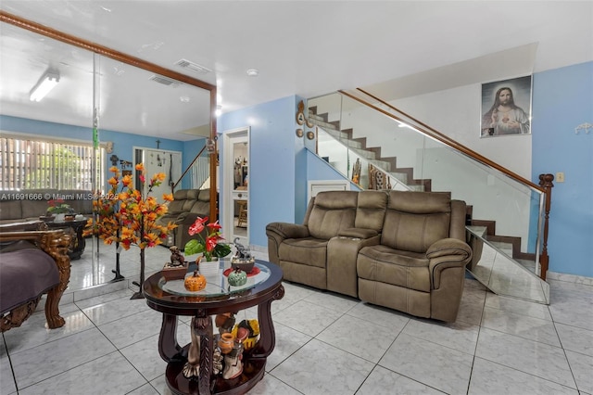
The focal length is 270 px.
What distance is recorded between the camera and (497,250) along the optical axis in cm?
282

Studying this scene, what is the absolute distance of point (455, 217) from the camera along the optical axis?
2.63 meters

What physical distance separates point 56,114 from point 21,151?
51cm

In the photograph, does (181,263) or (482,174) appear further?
(482,174)

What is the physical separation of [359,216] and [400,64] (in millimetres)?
1882

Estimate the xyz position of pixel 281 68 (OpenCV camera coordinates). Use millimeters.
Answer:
(-187, -1579, 3281)

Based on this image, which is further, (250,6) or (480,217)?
(480,217)

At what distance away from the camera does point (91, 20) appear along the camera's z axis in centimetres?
233

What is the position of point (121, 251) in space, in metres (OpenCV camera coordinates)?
(-1.90, 0.59, 2.91)

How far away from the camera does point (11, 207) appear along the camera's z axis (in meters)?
2.29

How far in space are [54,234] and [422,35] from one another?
3.60m

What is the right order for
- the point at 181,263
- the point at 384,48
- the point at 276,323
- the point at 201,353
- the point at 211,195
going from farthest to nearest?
the point at 211,195, the point at 384,48, the point at 276,323, the point at 181,263, the point at 201,353

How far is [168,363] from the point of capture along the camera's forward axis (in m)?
1.48

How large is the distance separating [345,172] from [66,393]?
355 centimetres

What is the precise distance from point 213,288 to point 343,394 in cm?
86

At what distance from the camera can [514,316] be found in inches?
90.4

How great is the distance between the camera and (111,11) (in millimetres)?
2217

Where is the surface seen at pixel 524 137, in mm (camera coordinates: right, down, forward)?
(3063, -801, 3602)

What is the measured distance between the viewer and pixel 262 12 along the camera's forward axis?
2244mm

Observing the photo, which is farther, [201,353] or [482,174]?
[482,174]

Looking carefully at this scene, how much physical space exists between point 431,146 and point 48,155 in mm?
4126

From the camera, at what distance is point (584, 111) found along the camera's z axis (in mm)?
3033

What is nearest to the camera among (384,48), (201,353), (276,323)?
(201,353)
